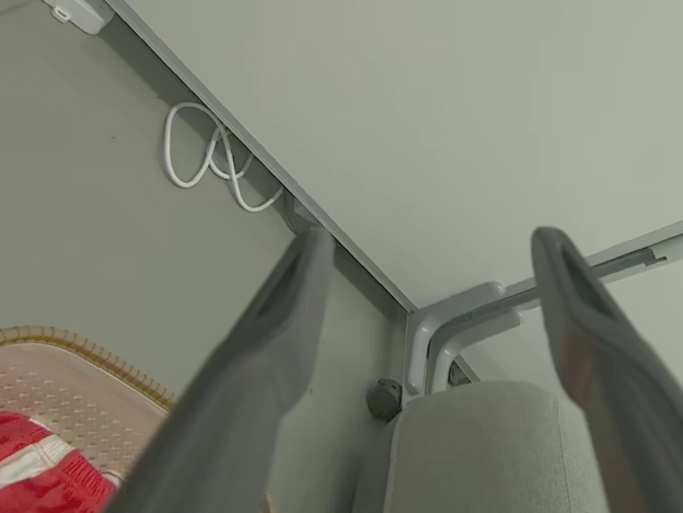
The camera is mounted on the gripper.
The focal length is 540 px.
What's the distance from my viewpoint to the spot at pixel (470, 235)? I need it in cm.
About 84.1 centimetres
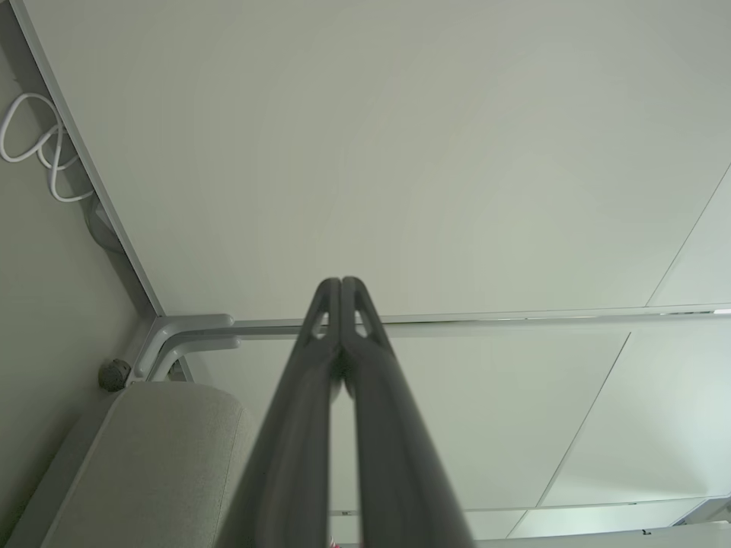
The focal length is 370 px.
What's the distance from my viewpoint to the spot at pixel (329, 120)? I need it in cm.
About 60.6 centimetres
